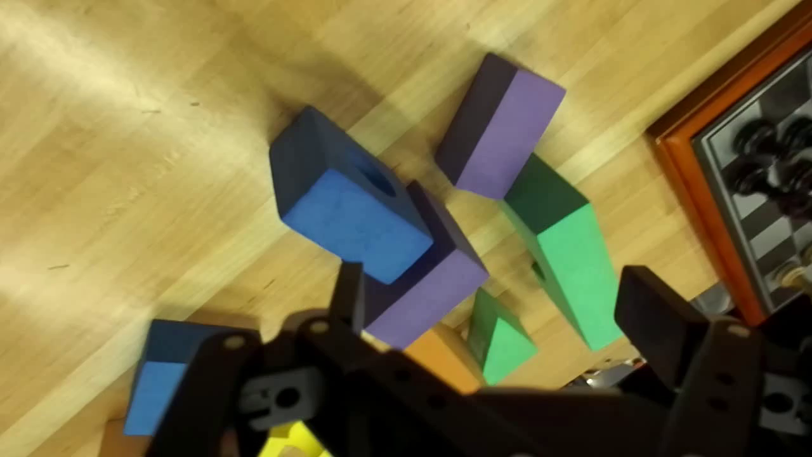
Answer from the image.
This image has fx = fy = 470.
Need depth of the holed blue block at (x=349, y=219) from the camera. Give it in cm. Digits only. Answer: 22.5
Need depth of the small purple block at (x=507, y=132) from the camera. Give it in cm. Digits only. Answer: 27.0
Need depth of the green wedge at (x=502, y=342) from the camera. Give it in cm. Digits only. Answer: 40.2
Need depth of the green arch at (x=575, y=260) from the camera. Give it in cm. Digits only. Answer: 29.0
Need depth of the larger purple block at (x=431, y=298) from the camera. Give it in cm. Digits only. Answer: 27.3
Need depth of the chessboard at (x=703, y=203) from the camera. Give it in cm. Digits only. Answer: 40.1
